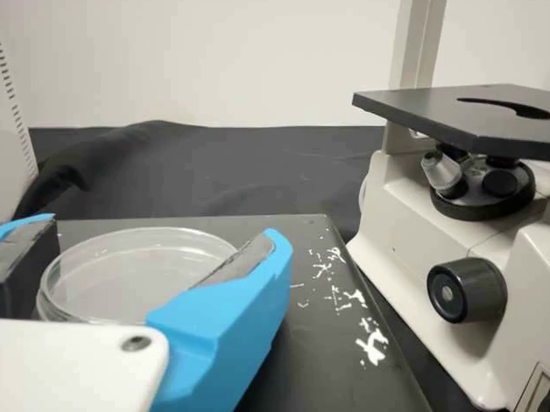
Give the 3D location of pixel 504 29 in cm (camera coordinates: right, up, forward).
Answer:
(53.6, 41.4, 89.8)

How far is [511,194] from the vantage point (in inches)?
10.55

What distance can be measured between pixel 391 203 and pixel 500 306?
131 mm

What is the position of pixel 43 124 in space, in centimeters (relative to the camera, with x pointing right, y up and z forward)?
(-67.1, 23.6, 111.9)

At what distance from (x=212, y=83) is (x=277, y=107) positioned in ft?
0.612

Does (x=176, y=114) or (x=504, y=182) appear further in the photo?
(x=176, y=114)

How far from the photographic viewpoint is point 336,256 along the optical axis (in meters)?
0.206

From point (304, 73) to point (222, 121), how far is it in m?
0.263

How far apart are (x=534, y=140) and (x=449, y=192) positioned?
8.8 cm

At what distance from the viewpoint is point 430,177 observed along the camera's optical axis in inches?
11.22

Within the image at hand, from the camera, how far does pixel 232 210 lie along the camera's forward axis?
1.899ft

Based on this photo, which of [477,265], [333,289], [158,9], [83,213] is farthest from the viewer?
[158,9]

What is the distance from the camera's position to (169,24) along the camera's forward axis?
983 mm

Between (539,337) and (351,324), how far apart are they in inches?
5.63

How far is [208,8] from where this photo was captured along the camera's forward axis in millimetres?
961

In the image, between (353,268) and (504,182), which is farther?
(504,182)

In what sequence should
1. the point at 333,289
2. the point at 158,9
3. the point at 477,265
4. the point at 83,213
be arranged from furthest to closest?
the point at 158,9, the point at 83,213, the point at 477,265, the point at 333,289

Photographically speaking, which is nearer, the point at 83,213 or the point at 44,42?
the point at 83,213

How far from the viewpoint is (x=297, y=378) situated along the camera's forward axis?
0.133m

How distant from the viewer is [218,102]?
106.0 cm

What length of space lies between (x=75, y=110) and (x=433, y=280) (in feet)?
3.677

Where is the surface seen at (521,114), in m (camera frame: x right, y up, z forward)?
(0.177, 0.066, 0.276)

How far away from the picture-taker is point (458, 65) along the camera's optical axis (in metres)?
0.939
